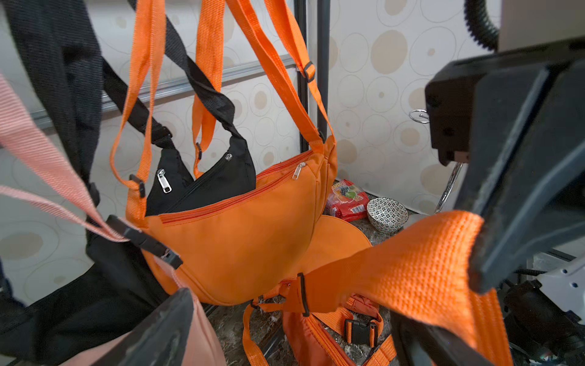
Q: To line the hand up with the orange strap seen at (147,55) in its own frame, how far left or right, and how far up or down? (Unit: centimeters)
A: Left 12.2 centimeters, up 10.0 centimeters
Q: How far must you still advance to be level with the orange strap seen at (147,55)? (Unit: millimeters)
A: 140 millimeters
